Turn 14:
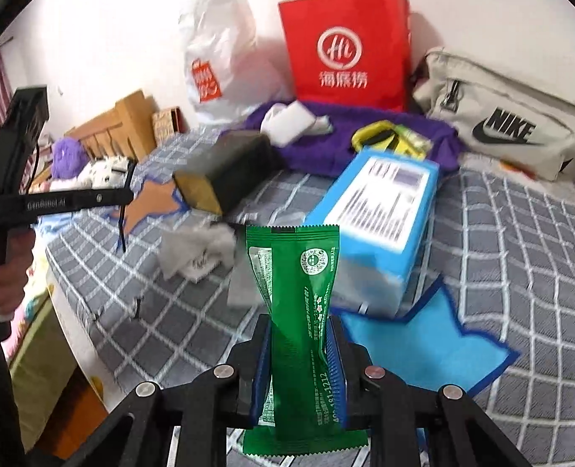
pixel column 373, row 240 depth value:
17.6 centimetres
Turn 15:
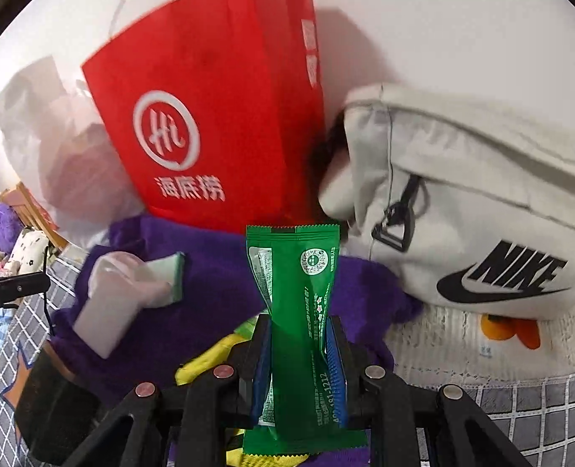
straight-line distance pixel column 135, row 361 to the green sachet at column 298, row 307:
20.6 centimetres
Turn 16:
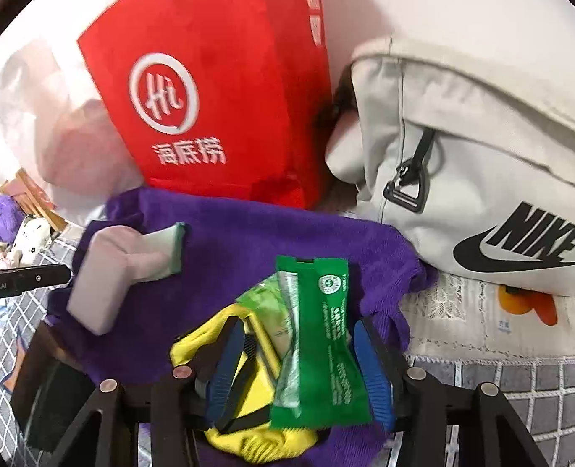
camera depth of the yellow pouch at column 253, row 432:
11.6 centimetres
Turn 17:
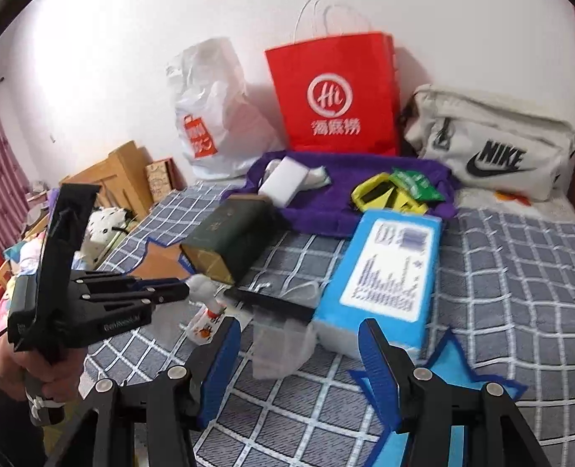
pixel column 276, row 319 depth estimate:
26.5 centimetres
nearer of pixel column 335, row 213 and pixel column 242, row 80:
Pixel column 335, row 213
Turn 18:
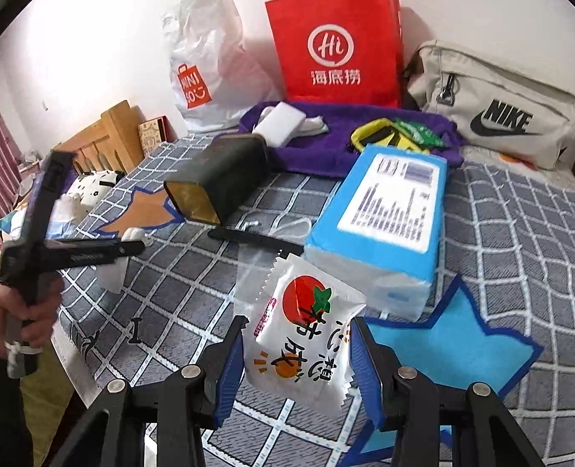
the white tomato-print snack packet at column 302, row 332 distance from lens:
10.7 centimetres
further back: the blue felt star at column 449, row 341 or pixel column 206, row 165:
Pixel column 206, row 165
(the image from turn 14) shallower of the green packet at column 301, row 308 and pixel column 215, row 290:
The green packet at column 301, row 308
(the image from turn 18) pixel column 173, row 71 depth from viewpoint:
45.3 centimetres
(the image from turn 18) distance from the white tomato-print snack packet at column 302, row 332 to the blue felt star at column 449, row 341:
12.3 centimetres
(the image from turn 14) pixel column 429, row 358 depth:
15.4 centimetres
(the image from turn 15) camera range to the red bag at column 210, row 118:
18.7 centimetres
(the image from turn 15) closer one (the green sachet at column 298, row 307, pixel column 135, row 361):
The green sachet at column 298, row 307
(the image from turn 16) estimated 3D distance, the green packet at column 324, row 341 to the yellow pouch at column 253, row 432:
7.2 centimetres
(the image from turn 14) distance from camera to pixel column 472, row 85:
29.6 centimetres
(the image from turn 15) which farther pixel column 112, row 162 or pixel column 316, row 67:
Pixel column 112, row 162
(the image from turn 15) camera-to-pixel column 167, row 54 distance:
15.3 centimetres
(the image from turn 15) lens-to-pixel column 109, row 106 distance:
20.7 centimetres
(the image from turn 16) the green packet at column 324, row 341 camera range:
14.5 centimetres
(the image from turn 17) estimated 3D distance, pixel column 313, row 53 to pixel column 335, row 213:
31.0 centimetres
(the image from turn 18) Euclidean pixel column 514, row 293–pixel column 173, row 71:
67.7 centimetres
